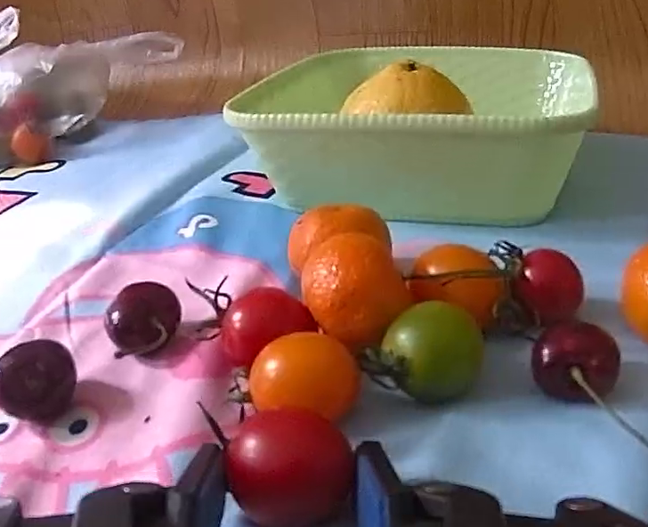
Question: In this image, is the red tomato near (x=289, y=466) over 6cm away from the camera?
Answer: Yep.

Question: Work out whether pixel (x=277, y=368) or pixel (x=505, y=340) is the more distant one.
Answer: Pixel (x=505, y=340).

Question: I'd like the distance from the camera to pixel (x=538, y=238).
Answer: Approximately 26.1cm.

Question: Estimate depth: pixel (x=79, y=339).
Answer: Approximately 22.2cm.

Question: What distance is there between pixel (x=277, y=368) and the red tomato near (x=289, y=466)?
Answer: Approximately 4.3cm.

